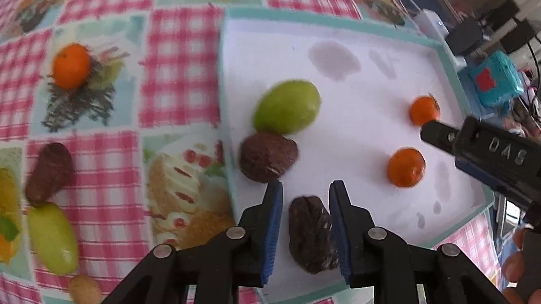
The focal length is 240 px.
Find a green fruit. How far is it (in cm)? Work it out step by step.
Position in the image: (289, 107)
Edge pixels: (258, 102), (318, 110)
Size in pixels = sqrt((318 - 258)**2 + (110 - 102)**2) = 61 px
Actual size ~ 4.3 cm
Depth = focal length * actual size / size in pixels = 240 * 4.3 / 61 = 16.9 cm
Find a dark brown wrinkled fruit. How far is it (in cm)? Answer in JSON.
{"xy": [313, 250], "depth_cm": 13.5}
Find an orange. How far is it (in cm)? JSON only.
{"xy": [406, 166], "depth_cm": 19.2}
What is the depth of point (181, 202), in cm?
14.7
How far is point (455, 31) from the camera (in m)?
0.309
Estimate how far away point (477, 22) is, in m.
0.274
